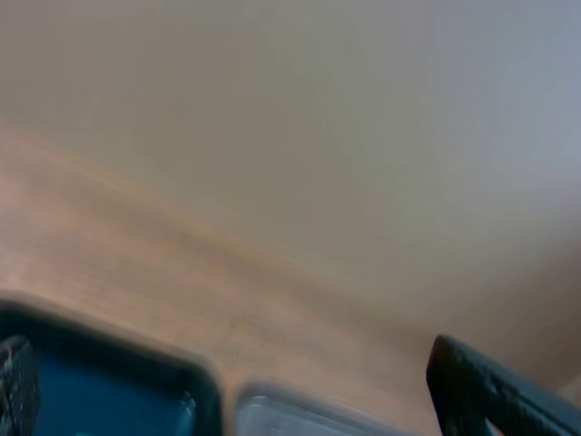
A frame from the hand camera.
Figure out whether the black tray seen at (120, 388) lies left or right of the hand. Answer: left
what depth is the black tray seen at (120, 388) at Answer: That's 30.2cm.
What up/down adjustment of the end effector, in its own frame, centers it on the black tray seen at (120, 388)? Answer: 17.8cm down in the tool frame.
